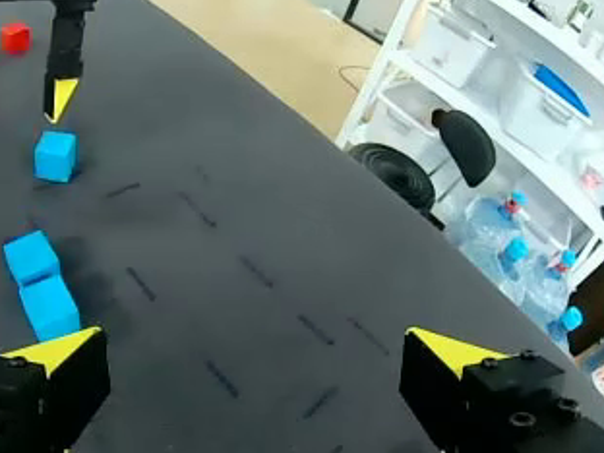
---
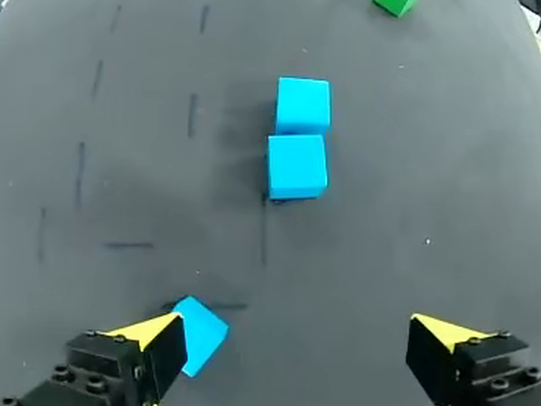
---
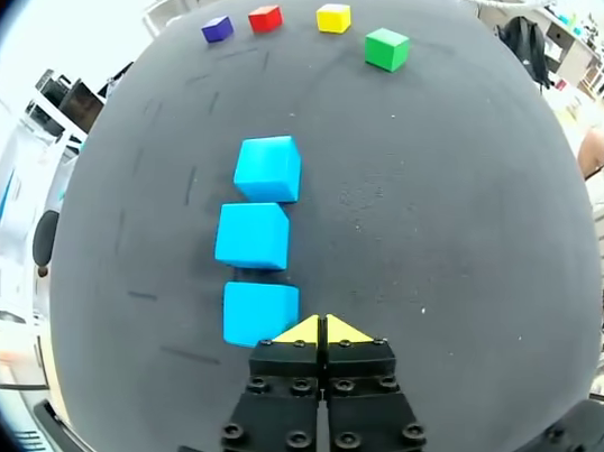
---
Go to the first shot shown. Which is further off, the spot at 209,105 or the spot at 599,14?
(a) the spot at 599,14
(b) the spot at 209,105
(a)
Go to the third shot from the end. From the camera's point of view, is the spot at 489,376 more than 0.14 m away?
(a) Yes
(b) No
(b)
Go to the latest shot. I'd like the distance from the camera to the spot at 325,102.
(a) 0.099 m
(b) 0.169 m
(b)
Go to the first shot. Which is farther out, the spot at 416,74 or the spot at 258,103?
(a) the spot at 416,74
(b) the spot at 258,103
(a)
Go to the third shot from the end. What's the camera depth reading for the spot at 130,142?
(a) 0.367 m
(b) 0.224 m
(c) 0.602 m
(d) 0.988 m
(a)
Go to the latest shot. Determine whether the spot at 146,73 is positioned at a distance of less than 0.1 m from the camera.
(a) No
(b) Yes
(a)
